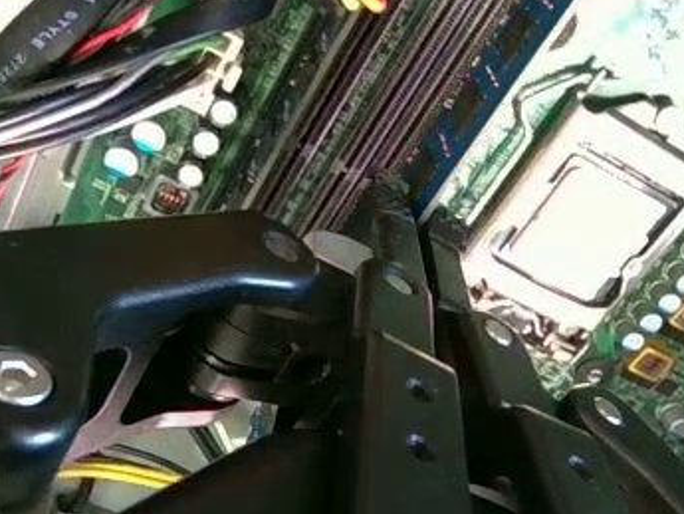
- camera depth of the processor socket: 8 inches.
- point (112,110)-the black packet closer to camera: No black packet visible.
